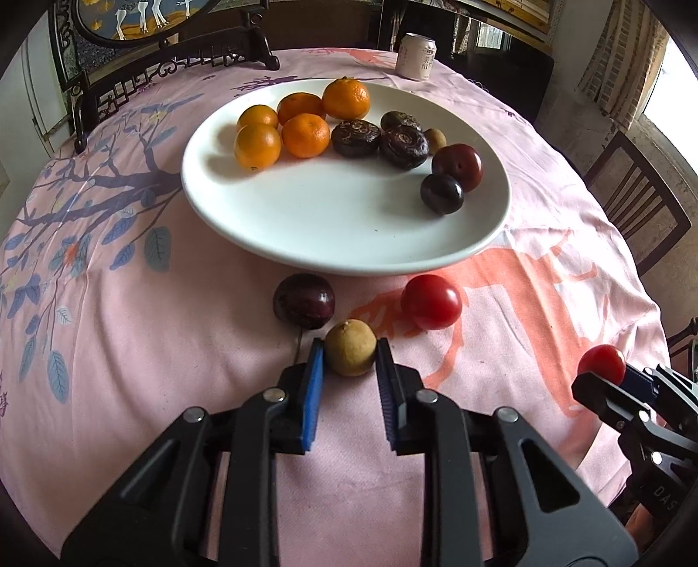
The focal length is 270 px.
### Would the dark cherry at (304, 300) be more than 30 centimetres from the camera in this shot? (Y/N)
N

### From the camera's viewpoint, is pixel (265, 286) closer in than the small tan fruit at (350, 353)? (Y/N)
N

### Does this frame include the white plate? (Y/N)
Y

